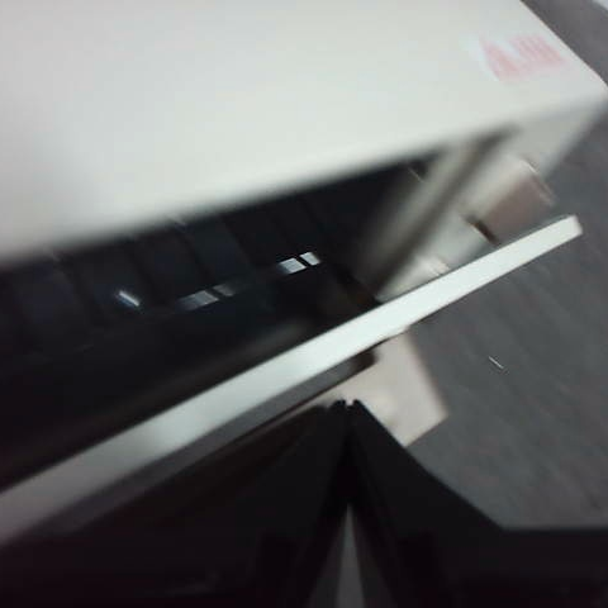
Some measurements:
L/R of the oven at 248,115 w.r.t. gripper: Left
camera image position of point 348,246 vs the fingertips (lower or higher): Higher
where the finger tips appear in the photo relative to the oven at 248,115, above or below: Below
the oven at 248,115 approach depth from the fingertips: 4.0 cm
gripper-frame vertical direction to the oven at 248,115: Up
